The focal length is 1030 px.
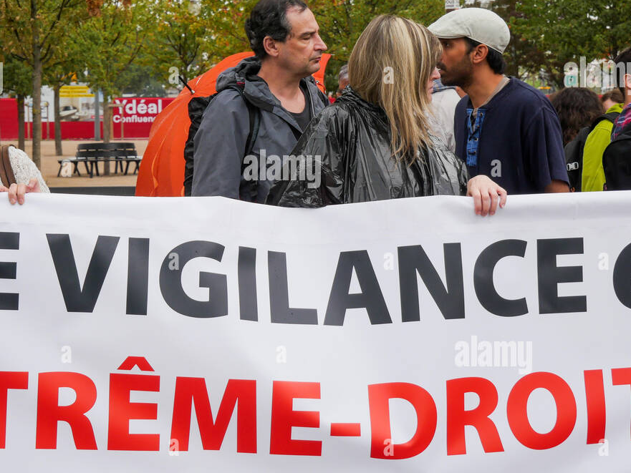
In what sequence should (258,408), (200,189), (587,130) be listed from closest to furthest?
1. (258,408)
2. (200,189)
3. (587,130)

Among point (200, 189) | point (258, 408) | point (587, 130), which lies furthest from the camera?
point (587, 130)

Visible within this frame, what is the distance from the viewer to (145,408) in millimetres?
3401

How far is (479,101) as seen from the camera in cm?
446

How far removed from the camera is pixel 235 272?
11.7ft

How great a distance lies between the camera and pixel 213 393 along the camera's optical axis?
134 inches

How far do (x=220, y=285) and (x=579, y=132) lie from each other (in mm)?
3775

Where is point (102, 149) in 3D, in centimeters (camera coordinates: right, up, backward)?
(-581, 236, -2780)

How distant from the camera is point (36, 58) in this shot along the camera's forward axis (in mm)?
23030

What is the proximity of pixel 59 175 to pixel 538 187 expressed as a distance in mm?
24305

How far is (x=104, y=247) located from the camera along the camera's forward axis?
3.56 meters

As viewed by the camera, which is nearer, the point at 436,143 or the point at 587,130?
the point at 436,143

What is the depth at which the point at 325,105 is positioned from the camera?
16.0 ft

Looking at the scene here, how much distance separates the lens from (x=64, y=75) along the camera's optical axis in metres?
34.6

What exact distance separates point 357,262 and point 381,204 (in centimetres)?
22

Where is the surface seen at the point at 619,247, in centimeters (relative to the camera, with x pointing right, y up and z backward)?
(107, -4, -367)

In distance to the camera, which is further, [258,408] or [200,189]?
[200,189]

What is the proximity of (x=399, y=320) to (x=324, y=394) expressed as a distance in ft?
1.18

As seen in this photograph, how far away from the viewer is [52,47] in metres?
23.6

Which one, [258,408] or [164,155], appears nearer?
[258,408]

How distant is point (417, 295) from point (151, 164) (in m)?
3.92

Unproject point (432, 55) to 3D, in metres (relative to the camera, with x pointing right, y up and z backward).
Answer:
(0.42, 0.64, -3.65)

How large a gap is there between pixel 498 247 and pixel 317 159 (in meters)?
0.70
